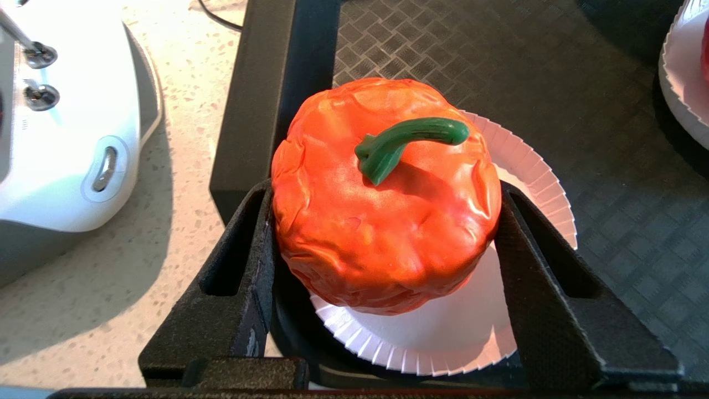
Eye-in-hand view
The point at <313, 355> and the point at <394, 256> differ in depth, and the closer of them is the point at <394, 256>.
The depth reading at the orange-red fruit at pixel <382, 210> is 3.6 inches.
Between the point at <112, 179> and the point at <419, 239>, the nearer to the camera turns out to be the point at <419, 239>.
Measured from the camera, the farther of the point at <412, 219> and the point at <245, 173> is the point at <245, 173>.
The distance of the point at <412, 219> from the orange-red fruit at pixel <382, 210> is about 0.3 inches.
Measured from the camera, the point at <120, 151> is 5.9 inches away.
